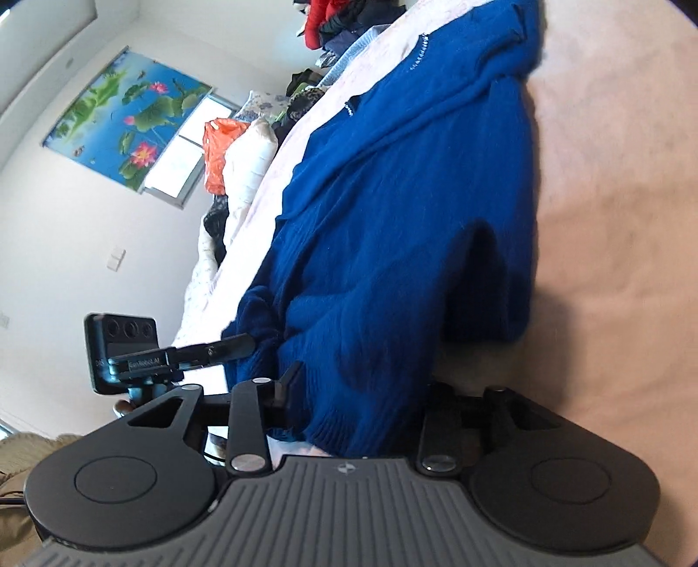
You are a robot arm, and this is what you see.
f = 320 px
direct distance the orange bag at (217, 152)–the sweater at (392, 217) (meters) = 1.33
range to the spot at (615, 189) (meters) = 0.09
lens-to-orange bag at (217, 152) distance (meters) = 1.27
the sweater at (392, 217) camera range (meters) = 0.23
measured depth of the spot at (114, 210) (meters) = 1.91
depth at the spot at (381, 244) (meters) = 0.23
depth of the spot at (357, 506) (meters) = 0.05
